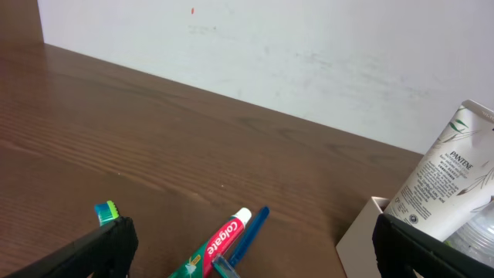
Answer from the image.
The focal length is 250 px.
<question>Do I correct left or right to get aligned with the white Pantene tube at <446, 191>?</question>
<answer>right</answer>
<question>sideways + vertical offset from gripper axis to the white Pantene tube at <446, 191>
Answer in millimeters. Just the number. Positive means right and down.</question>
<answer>(162, 55)</answer>
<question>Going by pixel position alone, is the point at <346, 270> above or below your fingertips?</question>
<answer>below</answer>
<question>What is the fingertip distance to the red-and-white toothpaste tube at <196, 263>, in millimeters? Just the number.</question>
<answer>170</answer>
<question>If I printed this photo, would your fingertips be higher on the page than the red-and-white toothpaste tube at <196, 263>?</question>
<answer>yes</answer>
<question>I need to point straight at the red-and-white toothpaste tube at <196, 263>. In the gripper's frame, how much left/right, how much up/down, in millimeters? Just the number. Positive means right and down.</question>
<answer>(-49, 137)</answer>
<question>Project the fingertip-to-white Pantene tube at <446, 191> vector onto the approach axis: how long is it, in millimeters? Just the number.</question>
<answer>93</answer>
